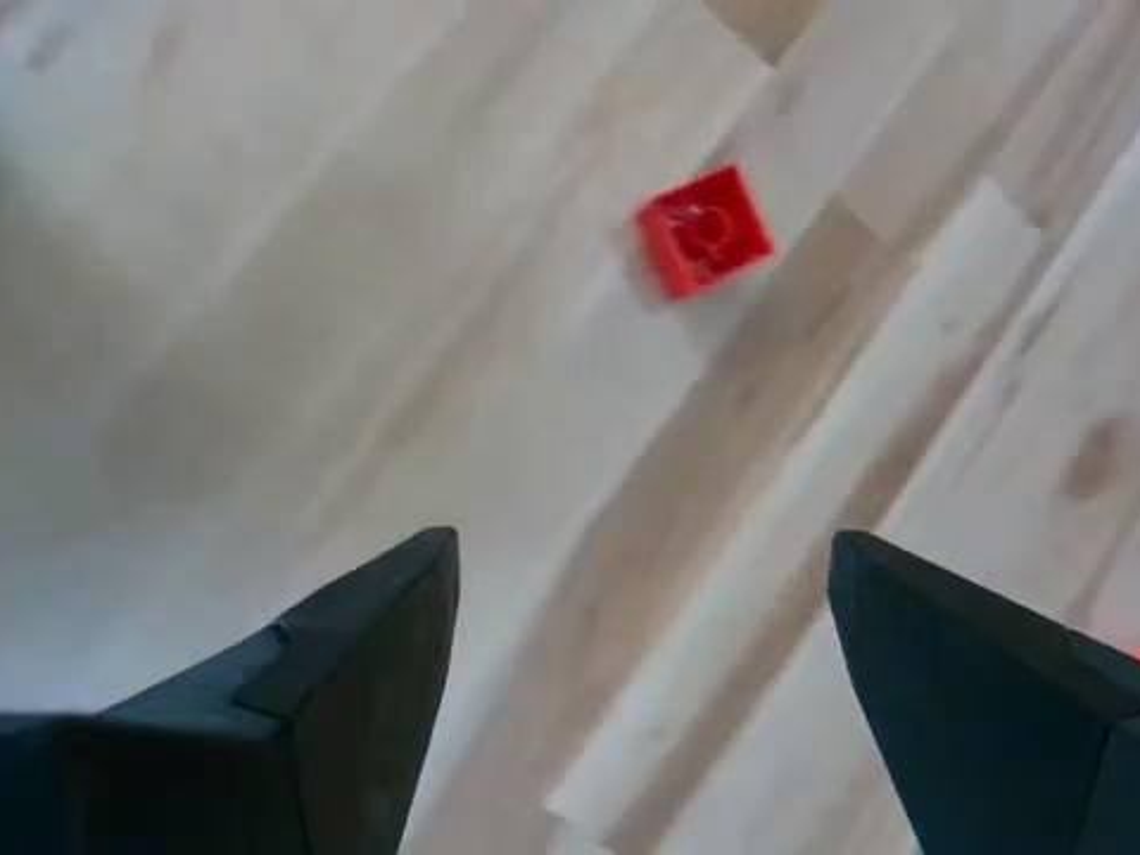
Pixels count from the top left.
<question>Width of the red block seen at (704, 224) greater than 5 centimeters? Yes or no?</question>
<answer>No.</answer>
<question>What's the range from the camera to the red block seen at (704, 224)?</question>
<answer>~24.7 centimeters.</answer>
